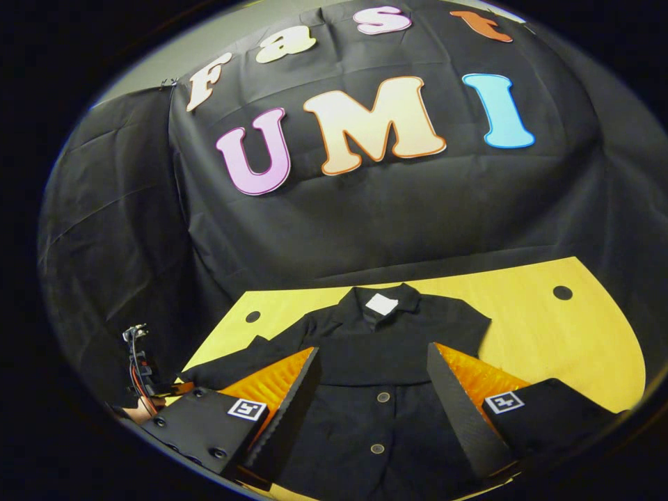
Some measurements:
Which one is closer to the lens, the spot at pixel (315, 174) or the spot at pixel (394, 145), in this image? Reply in plain English.
Of the spot at pixel (315, 174) and the spot at pixel (394, 145), the camera is closer to the spot at pixel (394, 145).
Please compare the spot at pixel (469, 240) and the spot at pixel (257, 406) and say which is nearer to the camera. Reply in plain English.
Of the spot at pixel (469, 240) and the spot at pixel (257, 406), the camera is closer to the spot at pixel (257, 406).
which of the spot at pixel (492, 337) and the spot at pixel (425, 207) does the camera see from farther away
Reply in plain English.
Of the pair the spot at pixel (492, 337) and the spot at pixel (425, 207), the one farther out is the spot at pixel (425, 207).
What is the true 3D distance from the spot at pixel (469, 240) to the spot at pixel (343, 401)? Round it. Reply in plain English.
Measured in 3D, the distance from the spot at pixel (469, 240) to the spot at pixel (343, 401) is 0.61 m.
The spot at pixel (343, 401) is how far from the camera? Round it. Reply in plain English.
From where the picture was taken, the spot at pixel (343, 401) is about 0.28 m away.
